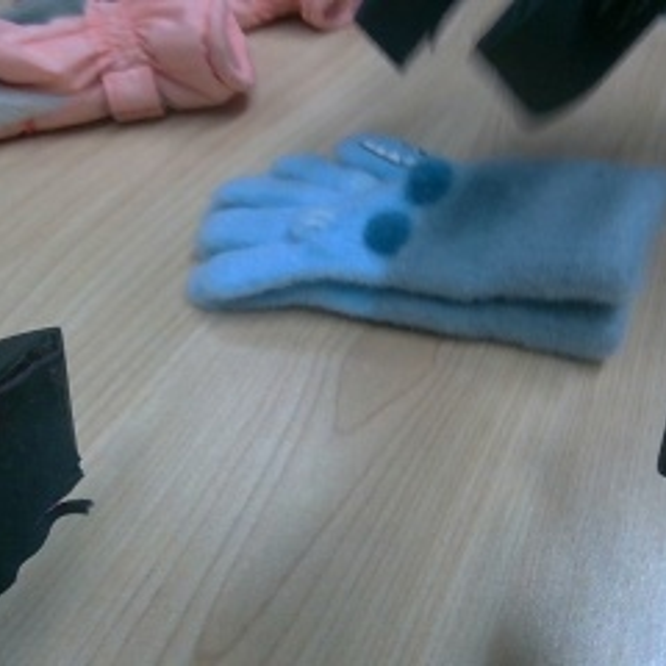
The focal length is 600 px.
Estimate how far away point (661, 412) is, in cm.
15.0
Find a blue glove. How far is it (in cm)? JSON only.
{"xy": [492, 251], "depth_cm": 15.9}
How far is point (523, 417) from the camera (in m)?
0.151
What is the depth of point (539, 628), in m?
0.115
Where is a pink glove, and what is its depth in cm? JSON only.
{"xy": [156, 48], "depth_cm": 25.0}
